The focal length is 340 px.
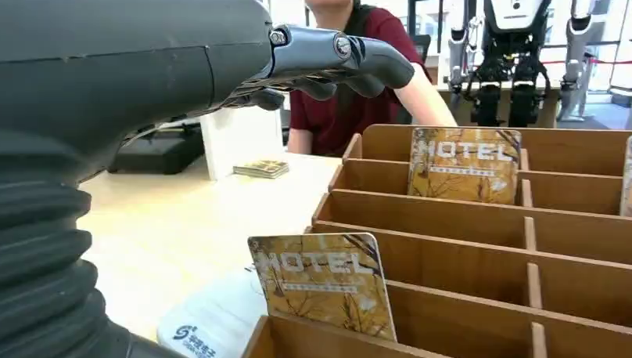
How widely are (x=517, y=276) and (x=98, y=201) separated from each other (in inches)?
21.47

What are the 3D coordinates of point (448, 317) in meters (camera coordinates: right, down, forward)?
(0.053, 0.055, 0.132)

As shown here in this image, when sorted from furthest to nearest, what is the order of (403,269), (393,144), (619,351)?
(393,144)
(403,269)
(619,351)

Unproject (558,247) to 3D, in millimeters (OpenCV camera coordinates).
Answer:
(111, 32, 149)

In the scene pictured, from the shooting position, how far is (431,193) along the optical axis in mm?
191

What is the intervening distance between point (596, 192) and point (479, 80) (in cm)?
172.8

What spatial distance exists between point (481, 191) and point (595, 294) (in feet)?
0.222

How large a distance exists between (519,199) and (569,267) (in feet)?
0.159

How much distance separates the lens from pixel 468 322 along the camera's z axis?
12.9 cm

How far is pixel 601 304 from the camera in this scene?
12.8cm

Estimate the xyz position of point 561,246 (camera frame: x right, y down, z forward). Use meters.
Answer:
(0.113, 0.031, 0.149)

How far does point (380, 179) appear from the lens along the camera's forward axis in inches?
8.16

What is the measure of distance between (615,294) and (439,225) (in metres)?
0.073

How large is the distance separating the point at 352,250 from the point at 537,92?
1.781 m

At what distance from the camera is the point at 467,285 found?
0.151 metres

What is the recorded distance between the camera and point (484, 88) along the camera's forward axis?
1642mm

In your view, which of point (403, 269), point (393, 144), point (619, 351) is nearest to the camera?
point (619, 351)

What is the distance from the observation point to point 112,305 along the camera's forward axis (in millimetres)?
276

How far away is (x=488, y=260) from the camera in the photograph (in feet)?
0.469

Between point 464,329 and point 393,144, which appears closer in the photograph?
point 464,329

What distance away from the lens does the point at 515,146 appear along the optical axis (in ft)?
0.565

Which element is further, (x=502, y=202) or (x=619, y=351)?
(x=502, y=202)

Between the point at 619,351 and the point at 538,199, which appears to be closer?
the point at 619,351
